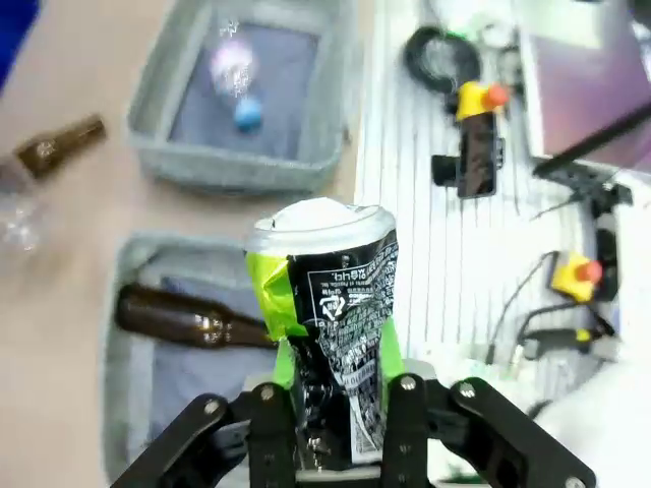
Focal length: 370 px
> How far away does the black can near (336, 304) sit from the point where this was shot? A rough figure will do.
About 12 centimeters from the camera.
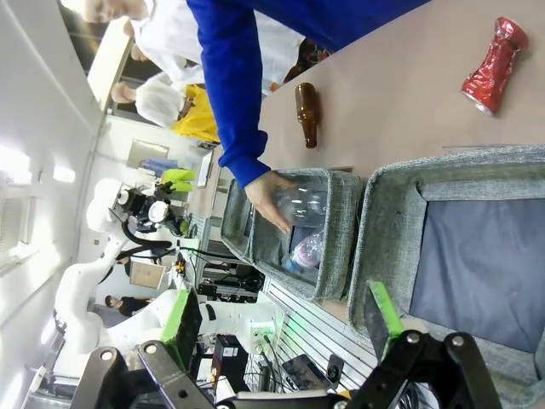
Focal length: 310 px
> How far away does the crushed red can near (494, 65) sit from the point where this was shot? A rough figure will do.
About 27 centimeters from the camera.
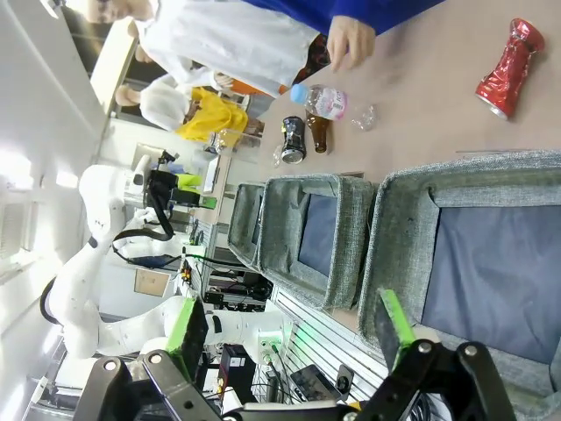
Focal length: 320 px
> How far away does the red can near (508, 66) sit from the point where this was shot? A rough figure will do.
About 27 centimeters from the camera.
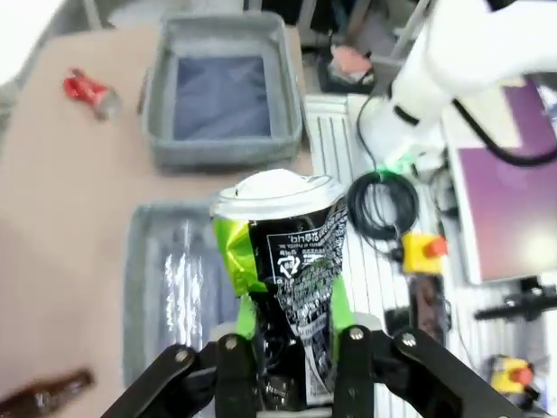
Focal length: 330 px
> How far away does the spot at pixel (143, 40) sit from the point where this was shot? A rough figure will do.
About 59 centimeters from the camera.
